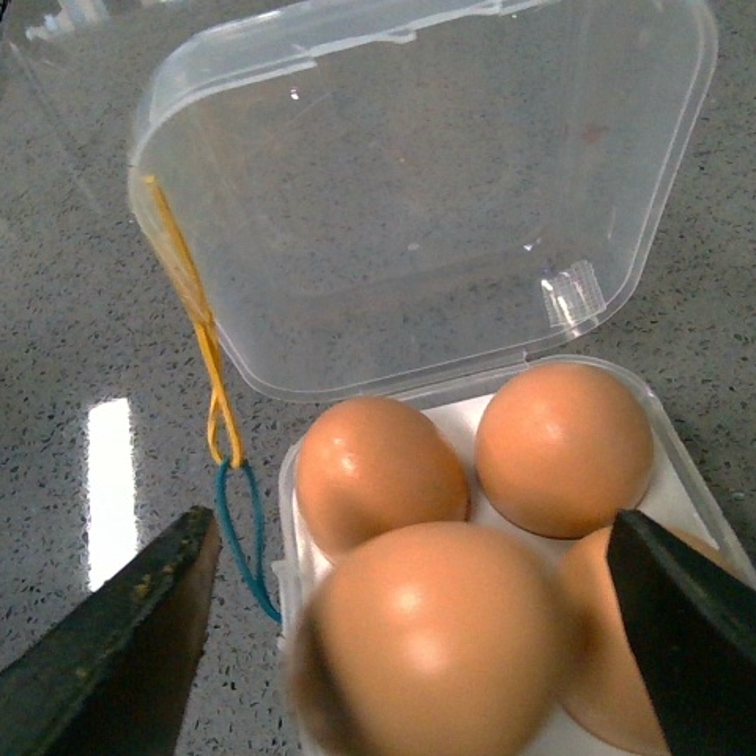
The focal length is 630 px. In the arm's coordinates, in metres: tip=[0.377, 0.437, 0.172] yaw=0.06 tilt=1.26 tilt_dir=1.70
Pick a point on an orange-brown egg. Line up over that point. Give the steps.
Orange-brown egg: at (440, 646)
Where the gripper would land: (405, 538)
Offset right in the picture ≈ 0.005 m
Offset up in the picture ≈ -0.018 m
Picture right, in the arm's axes = (cos(yaw), sin(yaw)) = (cos(0.06), sin(0.06)) = (0.998, 0.060)
Picture up, in the arm's axes = (-sin(yaw), cos(yaw)) = (-0.060, 0.998)
Move = offset right × picture right + offset up × picture up = 0.005 × (0.998, 0.060) + (-0.018) × (-0.060, 0.998) = (0.006, -0.018) m
Target = tip + move = (0.377, 0.437) + (0.006, -0.018) = (0.383, 0.419) m
Length of the move = √(0.006² + (-0.018)²) = 0.019 m
Lined up already (within 0.02 m)? 0.019 < 0.02, so yes
